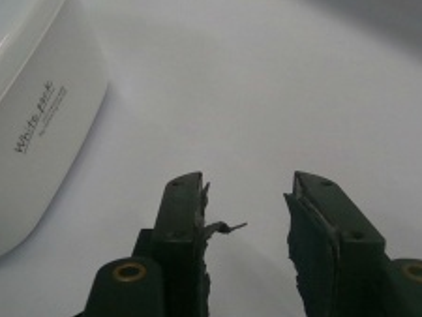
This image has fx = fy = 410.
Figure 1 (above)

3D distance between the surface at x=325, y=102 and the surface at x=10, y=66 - 0.119m
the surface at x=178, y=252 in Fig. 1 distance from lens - 0.075m
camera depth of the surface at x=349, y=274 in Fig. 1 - 0.071m
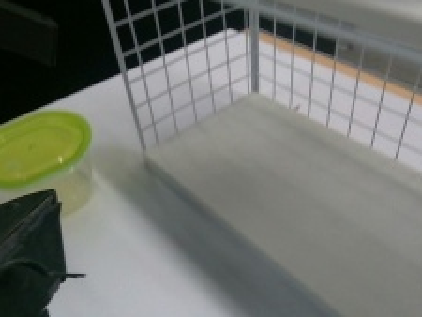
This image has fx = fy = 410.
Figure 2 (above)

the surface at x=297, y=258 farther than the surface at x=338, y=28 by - 0.131m
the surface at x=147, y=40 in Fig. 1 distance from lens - 0.200m
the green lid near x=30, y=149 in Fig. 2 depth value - 0.353m
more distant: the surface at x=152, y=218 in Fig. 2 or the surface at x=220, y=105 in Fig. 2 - The surface at x=220, y=105 in Fig. 2
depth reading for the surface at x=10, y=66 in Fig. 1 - 0.110m
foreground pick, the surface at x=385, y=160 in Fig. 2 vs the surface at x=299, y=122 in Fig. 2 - The surface at x=385, y=160 in Fig. 2
